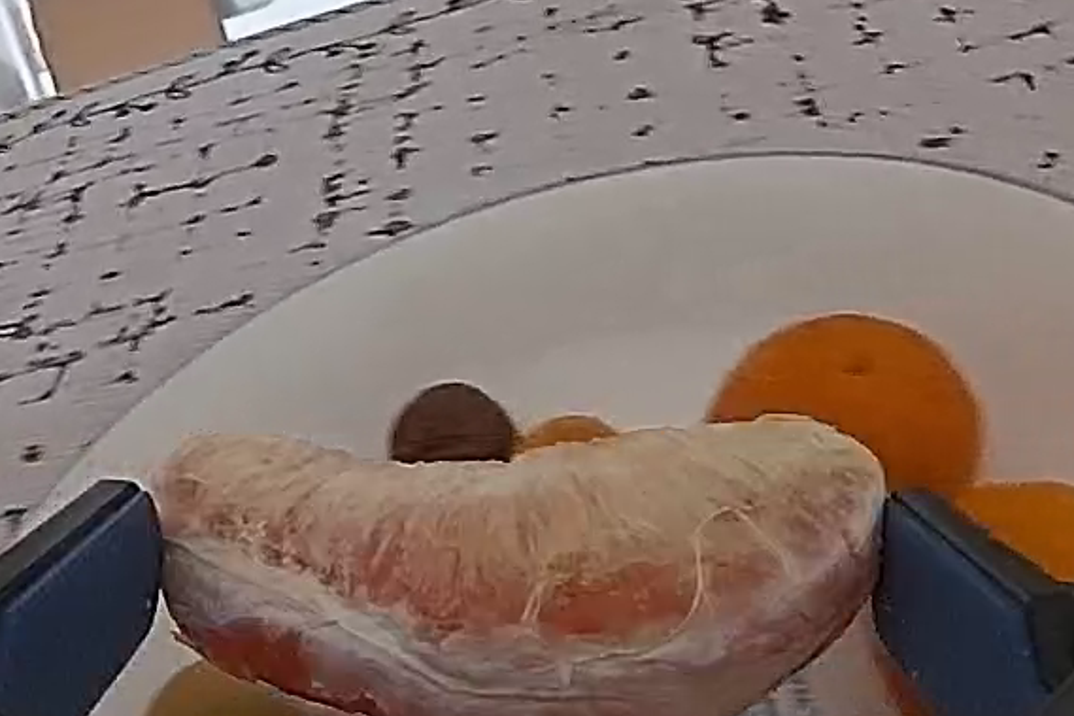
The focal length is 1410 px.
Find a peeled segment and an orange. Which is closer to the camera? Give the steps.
Peeled segment: pixel (599, 603), depth ≈ 11.0 cm
Orange: pixel (872, 382), depth ≈ 19.8 cm
Comparison: 11.0 < 19.8
Answer: peeled segment
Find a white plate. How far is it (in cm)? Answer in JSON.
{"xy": [610, 295], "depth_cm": 26.0}
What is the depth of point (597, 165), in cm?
35.1
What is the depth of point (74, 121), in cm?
49.2
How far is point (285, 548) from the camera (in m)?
0.118
